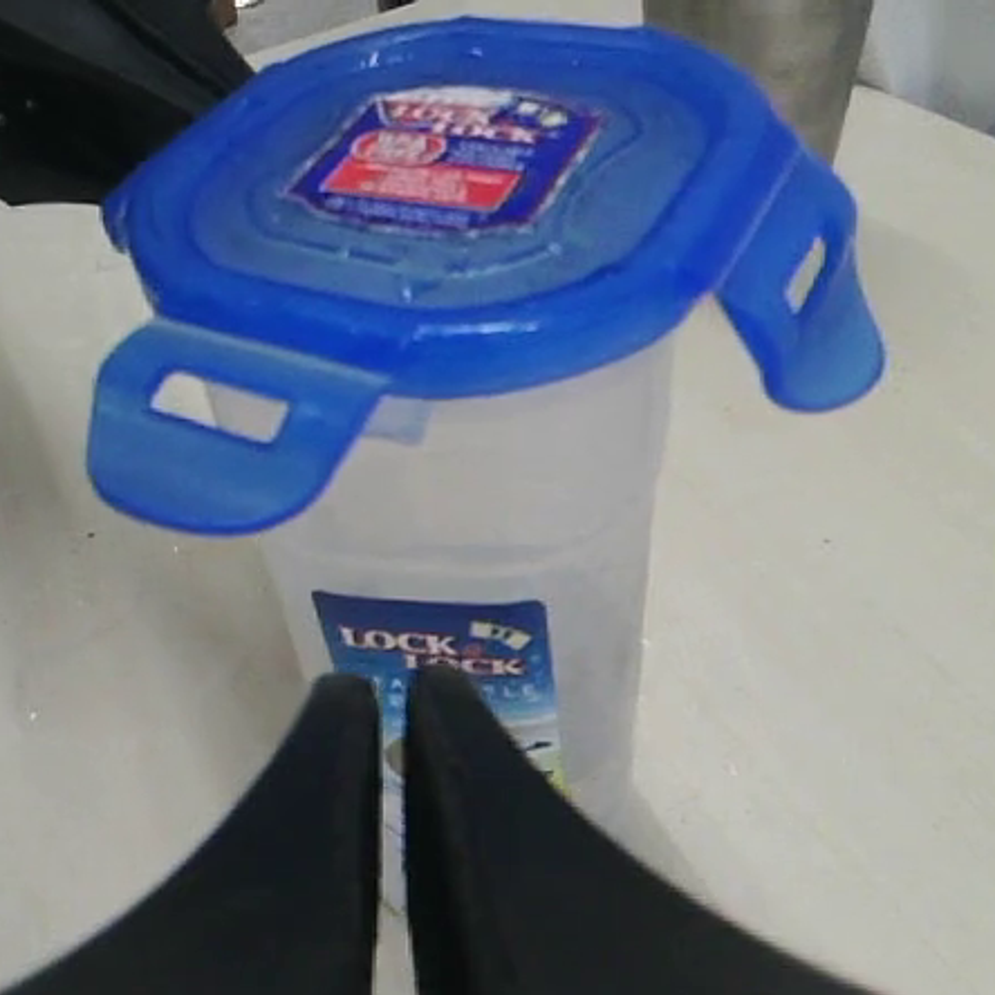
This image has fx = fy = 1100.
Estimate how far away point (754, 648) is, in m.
0.31
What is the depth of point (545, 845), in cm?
7.9
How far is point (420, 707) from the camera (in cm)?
10.4
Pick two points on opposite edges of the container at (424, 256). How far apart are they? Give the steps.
Actual size ≈ 9.8 cm
Edges: (272, 570), (789, 130)
Size in pixels = √((789 − 272)² + (570 − 130)²) = 679 px
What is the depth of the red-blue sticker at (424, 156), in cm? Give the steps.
Actual size ≈ 3.6 cm
Edges: (326, 149), (570, 167)
Size in pixels = √((570 − 326)² + (167 − 149)²) = 245 px
Distance from the camera = focal length × actual size ÷ size in pixels = 1100 × 3.6 ÷ 245 = 16.2 cm
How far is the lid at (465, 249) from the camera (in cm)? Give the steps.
Actual size ≈ 9.2 cm
Edges: (157, 315), (830, 172)
Size in pixels = √((830 − 157)² + (315 − 172)²) = 688 px
Distance from the camera = focal length × actual size ÷ size in pixels = 1100 × 9.2 ÷ 688 = 14.7 cm
